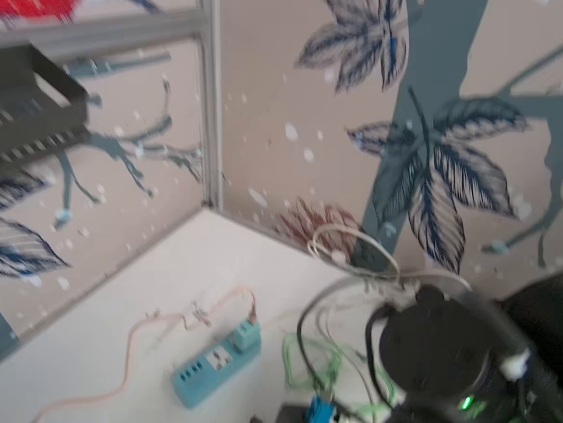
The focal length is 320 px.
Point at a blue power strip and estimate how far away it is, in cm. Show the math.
Position in the image: (218, 373)
Edge pixels: (177, 395), (260, 333)
Size in pixels = sqrt((260 - 177)**2 + (395 - 333)**2) = 104 px
Actual size ~ 15.8 cm
Depth = focal length * actual size / size in pixels = 320 * 15.8 / 104 = 48.6 cm
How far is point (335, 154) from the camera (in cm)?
69.0
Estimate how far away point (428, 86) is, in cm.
53.5
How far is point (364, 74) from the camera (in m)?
0.579
